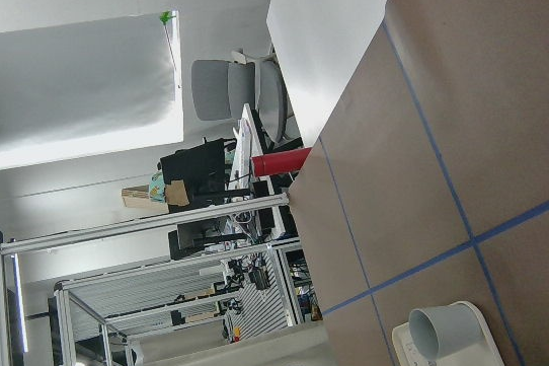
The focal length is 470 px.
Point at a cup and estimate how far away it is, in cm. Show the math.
Position in the image: (442, 331)
Endpoints: (412, 339), (476, 317)
Apparent size = √((476 − 412)² + (339 − 317)²) = 68 px
Physical size ≈ 9.7 cm
Depth = focal length × physical size / apparent size = 470 × 9.7 / 68 = 67.0 cm
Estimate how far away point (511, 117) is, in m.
0.562
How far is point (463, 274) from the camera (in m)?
0.712
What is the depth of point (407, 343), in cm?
92.1
